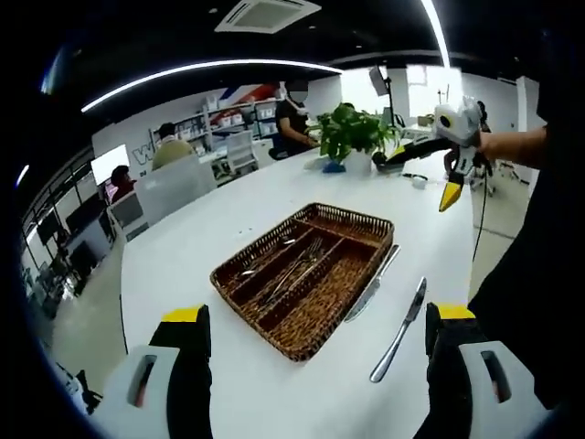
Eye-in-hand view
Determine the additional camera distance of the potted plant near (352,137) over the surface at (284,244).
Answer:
The range offset of the potted plant near (352,137) beyond the surface at (284,244) is 24.6 cm.
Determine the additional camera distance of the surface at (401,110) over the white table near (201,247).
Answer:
The range offset of the surface at (401,110) beyond the white table near (201,247) is 363.6 cm.
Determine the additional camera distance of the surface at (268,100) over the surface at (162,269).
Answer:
The range offset of the surface at (268,100) beyond the surface at (162,269) is 405.5 cm.
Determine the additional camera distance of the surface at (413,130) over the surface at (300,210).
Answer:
The range offset of the surface at (413,130) beyond the surface at (300,210) is 211.0 cm.
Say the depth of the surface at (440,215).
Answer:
Looking through the camera, the surface at (440,215) is about 49.7 cm away.
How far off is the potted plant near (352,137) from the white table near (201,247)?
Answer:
Between the white table near (201,247) and the potted plant near (352,137), the distance is 69.1 cm.
